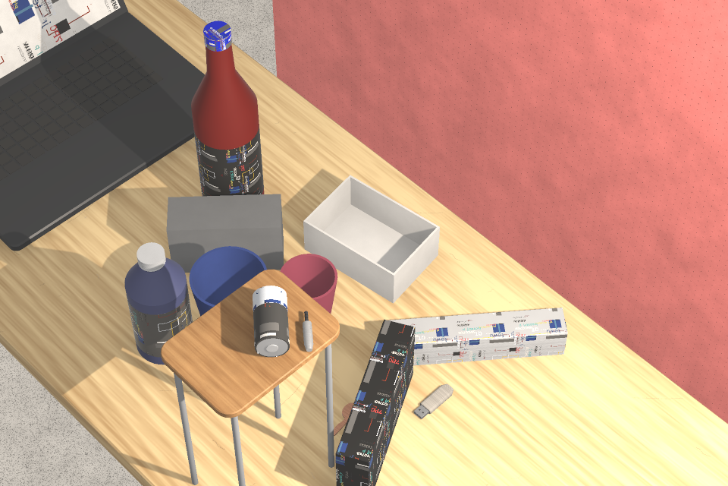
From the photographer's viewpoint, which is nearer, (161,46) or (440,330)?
(440,330)

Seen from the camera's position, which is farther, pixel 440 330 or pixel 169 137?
pixel 169 137

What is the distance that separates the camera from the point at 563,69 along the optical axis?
79.38 inches

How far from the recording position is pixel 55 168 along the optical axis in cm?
193.8

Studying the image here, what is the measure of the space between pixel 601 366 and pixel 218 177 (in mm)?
495

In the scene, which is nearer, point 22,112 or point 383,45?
point 22,112

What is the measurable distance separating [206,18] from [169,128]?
4.203 ft

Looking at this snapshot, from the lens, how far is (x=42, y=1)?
6.675ft

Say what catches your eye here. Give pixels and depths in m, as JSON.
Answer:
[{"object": "block", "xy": [225, 227], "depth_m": 1.791}, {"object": "laptop", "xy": [81, 108], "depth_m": 2.002}]

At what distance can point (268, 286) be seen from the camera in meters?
1.479

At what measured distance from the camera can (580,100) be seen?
6.647 feet

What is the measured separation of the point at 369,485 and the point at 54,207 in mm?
559

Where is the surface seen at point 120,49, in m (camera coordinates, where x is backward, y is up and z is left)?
(-2.069, 0.258, 0.326)

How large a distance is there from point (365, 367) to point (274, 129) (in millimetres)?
387

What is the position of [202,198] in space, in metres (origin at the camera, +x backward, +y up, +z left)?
(-1.819, 0.052, 0.191)

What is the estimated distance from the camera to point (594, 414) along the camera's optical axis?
1.728 metres

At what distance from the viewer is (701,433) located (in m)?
1.714

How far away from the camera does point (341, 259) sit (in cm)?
183.3
